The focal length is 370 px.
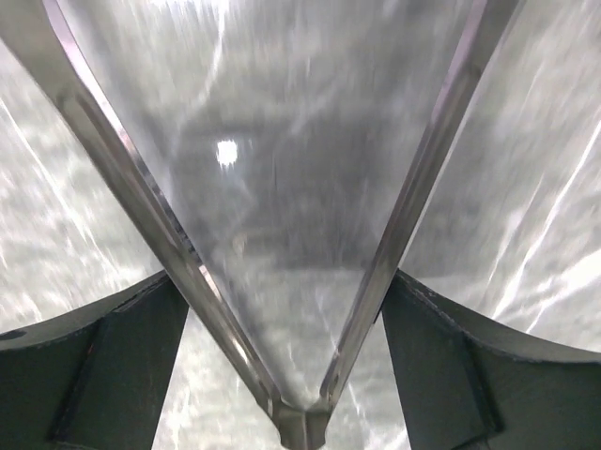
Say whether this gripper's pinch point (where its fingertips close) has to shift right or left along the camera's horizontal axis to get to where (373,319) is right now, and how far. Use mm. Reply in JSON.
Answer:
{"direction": "right", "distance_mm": 38}

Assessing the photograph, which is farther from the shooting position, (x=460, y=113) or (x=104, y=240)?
(x=104, y=240)

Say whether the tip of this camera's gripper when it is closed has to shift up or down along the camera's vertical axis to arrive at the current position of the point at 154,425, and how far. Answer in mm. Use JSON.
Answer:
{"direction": "down", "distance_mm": 44}

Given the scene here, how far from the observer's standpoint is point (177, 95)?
0.114 meters

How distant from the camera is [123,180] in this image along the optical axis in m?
0.125

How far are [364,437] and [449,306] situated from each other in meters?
0.163

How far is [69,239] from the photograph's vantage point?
0.145m

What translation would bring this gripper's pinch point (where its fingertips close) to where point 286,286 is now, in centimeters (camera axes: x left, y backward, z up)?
(-0.1, -0.8, -0.7)

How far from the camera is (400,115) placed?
4.61 inches

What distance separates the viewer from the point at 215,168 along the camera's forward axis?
0.128 metres

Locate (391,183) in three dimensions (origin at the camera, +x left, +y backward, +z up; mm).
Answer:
(-32, -130, 16)

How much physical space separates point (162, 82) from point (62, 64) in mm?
29

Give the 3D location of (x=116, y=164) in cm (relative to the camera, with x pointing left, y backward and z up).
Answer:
(6.1, -12.3, 2.1)

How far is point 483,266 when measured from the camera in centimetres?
15.0

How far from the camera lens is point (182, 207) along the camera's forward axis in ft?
0.447

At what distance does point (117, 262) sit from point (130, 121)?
62mm

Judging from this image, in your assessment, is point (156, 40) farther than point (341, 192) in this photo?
No

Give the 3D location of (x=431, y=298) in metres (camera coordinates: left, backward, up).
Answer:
(-0.038, -0.106, -0.021)

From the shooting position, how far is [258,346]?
0.178 m

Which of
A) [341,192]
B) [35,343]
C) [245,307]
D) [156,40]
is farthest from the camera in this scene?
[245,307]

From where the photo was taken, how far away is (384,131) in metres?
0.120

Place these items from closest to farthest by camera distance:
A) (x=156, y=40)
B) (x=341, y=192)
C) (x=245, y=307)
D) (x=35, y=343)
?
(x=35, y=343) < (x=156, y=40) < (x=341, y=192) < (x=245, y=307)

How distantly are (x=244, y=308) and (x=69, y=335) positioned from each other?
0.094m

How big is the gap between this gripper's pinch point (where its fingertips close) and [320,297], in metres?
0.023

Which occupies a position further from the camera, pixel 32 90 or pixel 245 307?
pixel 245 307
